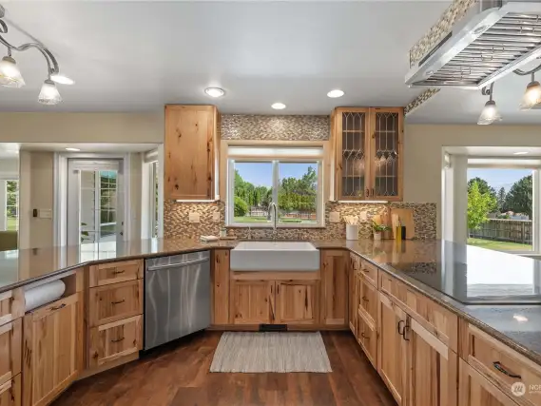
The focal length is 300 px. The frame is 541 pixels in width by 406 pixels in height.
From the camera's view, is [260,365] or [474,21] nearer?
[474,21]

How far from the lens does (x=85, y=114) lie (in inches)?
135

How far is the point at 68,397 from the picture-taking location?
2.00 meters

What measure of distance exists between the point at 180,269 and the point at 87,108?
211 cm

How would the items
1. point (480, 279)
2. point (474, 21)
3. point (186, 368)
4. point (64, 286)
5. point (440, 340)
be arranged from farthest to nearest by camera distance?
point (186, 368), point (64, 286), point (480, 279), point (440, 340), point (474, 21)

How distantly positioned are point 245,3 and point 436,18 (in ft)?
3.51

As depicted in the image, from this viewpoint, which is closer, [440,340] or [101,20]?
[440,340]

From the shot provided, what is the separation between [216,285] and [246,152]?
5.16ft

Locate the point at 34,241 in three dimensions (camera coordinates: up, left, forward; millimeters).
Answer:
(-535, 3236, 4145)

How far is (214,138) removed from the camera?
3.16 metres

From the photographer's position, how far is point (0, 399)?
146 cm

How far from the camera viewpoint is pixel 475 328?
1.05 metres

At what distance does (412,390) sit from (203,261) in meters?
1.96

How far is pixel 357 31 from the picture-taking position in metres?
1.79

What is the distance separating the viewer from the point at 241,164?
3629mm

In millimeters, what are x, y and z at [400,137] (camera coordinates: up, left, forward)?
(711, -1414, 3167)

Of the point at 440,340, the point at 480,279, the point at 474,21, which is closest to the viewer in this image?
the point at 474,21

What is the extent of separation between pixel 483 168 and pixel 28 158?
6.19 meters

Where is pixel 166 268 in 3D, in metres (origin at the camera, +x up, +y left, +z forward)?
(-0.57, 0.90, 2.59)

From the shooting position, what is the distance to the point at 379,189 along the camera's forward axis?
10.5ft

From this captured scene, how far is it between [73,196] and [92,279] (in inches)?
105

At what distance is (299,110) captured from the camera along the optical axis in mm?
3294
